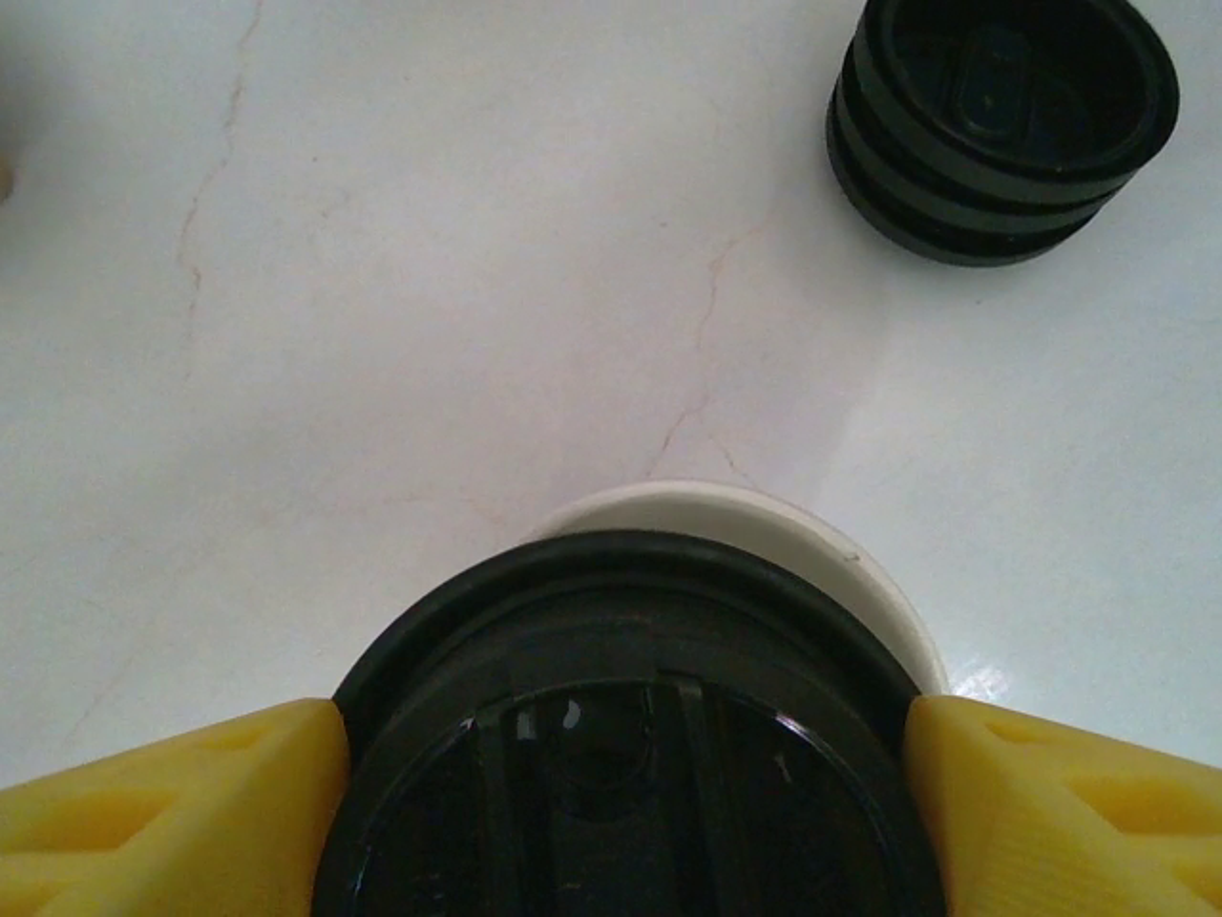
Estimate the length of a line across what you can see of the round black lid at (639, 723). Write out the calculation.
Real span ≈ 7.1 cm
Opposite edges: (346, 723), (902, 723)
Apparent span = 902 - 346 = 556 px
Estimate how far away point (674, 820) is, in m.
0.079
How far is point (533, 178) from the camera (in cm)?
24.3
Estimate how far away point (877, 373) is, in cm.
24.0
